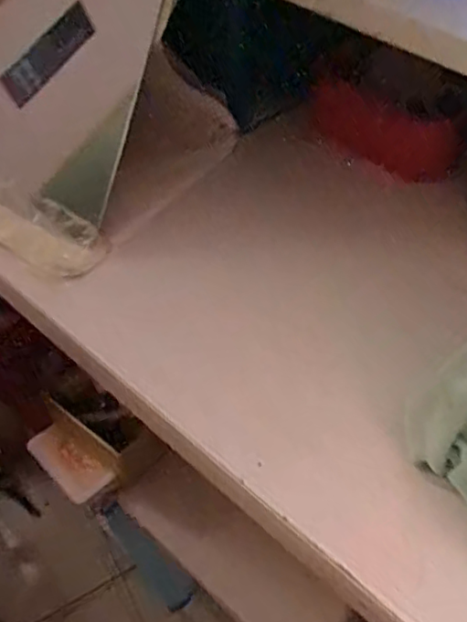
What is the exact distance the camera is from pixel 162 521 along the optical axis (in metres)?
0.74

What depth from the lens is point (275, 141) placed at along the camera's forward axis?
1.674 feet

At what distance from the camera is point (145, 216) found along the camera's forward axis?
496 mm

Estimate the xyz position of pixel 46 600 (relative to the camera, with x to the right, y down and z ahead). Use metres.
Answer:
(-0.296, 0.464, 1.009)

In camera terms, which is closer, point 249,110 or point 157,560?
point 249,110

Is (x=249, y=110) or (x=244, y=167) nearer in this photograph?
(x=249, y=110)

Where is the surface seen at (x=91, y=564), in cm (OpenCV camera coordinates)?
(-22.6, 41.0, 101.3)

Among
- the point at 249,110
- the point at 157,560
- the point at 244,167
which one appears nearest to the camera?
the point at 249,110

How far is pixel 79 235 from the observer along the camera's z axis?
429 millimetres

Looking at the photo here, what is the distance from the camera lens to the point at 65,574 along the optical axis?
3.323 ft

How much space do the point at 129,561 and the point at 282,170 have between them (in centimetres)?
74.6

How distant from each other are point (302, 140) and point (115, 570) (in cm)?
79.8

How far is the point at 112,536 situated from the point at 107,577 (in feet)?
0.23

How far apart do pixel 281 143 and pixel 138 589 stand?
2.613 ft

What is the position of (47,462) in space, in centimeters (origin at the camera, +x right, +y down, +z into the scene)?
(-20.8, 17.2, 71.5)

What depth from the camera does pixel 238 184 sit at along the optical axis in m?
0.53

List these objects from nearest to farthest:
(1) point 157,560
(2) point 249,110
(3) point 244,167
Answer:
(2) point 249,110
(3) point 244,167
(1) point 157,560

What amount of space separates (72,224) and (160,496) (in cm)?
42.2

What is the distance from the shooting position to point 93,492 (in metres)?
0.72

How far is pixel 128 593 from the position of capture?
100.8cm

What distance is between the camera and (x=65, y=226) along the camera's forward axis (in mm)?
427

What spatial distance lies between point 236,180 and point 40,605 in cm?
81.6
